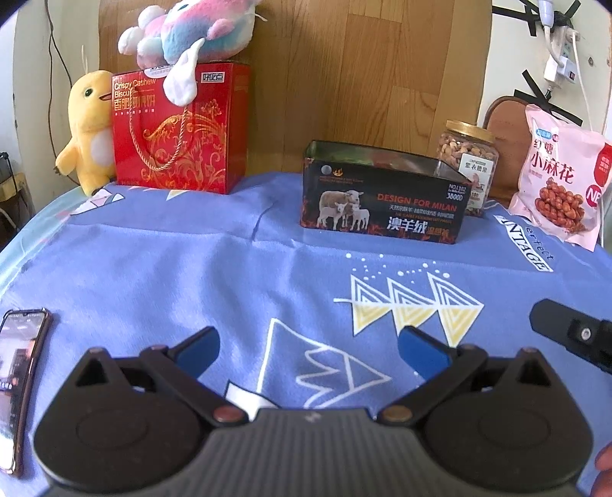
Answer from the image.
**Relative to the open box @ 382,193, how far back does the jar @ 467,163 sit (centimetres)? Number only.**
7.5

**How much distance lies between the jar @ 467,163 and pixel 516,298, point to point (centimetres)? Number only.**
23.0

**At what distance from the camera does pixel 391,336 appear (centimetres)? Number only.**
21.0

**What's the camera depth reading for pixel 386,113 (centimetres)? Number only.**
42.9

